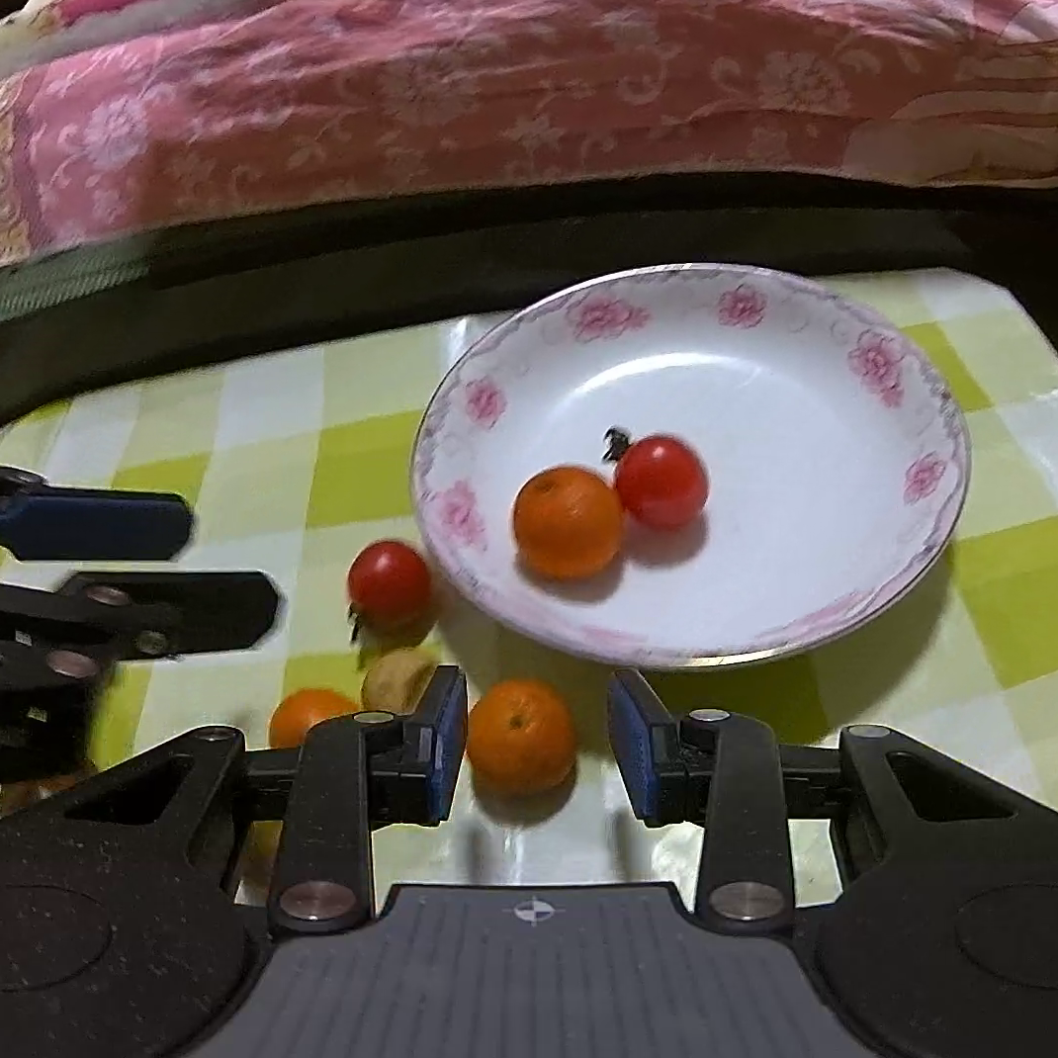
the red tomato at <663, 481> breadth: 2.8cm
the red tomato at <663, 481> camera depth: 22.5cm
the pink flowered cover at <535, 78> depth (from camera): 27.8cm
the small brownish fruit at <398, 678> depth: 20.3cm
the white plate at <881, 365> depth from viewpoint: 24.7cm
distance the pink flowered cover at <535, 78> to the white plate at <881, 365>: 18.7cm
